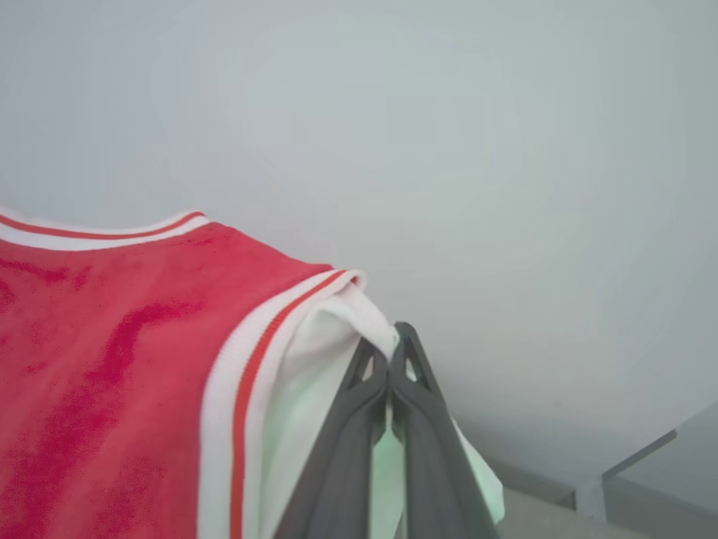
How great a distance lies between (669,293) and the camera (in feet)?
0.751

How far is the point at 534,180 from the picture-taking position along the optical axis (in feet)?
0.692

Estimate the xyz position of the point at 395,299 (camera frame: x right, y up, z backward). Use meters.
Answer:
(0.031, -0.026, -0.317)

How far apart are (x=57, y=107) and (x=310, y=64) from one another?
238 mm

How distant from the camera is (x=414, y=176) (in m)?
0.235

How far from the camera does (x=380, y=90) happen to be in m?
0.207

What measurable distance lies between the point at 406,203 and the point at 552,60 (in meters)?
0.115

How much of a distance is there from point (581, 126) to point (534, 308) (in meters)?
0.139

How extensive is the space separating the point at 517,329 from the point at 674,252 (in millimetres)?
121

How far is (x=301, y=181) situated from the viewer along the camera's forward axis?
0.268 m

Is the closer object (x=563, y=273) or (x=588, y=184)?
(x=588, y=184)

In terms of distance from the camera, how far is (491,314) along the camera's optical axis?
0.964ft

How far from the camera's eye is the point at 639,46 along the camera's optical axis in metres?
0.154

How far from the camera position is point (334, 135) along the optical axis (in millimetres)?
234

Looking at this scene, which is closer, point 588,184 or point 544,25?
point 544,25

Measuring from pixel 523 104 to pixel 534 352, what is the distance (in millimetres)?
207

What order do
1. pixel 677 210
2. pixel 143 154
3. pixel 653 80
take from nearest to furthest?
1. pixel 653 80
2. pixel 677 210
3. pixel 143 154

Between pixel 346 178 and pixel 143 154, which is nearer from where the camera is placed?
pixel 346 178

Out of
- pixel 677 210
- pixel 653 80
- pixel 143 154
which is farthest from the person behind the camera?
pixel 143 154

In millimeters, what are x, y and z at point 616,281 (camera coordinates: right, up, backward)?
(171, -8, -235)

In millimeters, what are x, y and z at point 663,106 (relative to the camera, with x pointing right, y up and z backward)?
(146, 78, -165)

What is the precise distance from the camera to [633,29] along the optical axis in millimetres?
151

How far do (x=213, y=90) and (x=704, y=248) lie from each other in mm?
315
